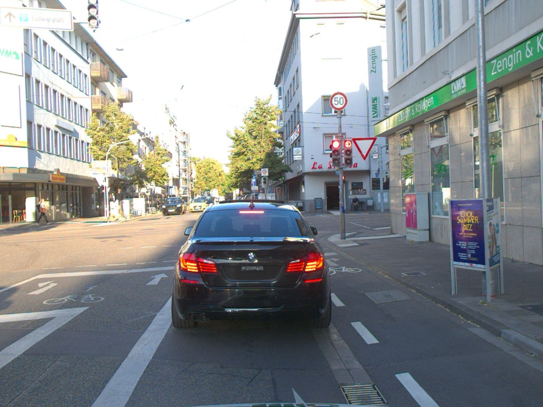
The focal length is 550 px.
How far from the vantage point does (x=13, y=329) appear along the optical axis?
6621 mm

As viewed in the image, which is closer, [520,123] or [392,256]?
[520,123]

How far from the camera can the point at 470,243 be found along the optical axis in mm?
7280

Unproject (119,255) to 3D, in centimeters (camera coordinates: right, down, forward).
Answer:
(-411, 134, 1481)

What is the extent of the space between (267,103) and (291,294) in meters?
45.9

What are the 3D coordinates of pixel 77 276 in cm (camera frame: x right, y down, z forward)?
(-393, 141, 1112)

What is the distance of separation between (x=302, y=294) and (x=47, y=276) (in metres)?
7.26

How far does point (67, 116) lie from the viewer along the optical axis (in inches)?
1787

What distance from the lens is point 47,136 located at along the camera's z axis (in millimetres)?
40446

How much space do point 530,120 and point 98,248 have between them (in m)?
12.5

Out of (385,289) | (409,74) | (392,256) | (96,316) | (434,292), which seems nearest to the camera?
(96,316)

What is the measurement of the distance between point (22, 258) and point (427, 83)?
39.5ft

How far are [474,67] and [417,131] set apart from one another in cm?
412

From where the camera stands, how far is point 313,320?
596 cm

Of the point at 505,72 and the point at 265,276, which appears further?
the point at 505,72

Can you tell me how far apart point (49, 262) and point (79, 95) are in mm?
39114

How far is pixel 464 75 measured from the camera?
11571 millimetres

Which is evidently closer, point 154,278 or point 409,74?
point 154,278

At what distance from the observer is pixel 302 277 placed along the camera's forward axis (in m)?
5.69

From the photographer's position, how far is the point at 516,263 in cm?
1017

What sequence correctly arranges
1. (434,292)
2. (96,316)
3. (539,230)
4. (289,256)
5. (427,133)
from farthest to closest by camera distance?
(427,133) > (539,230) > (434,292) > (96,316) > (289,256)

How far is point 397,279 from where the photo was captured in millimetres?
9509

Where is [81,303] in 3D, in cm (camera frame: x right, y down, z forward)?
(-281, 140, 810)
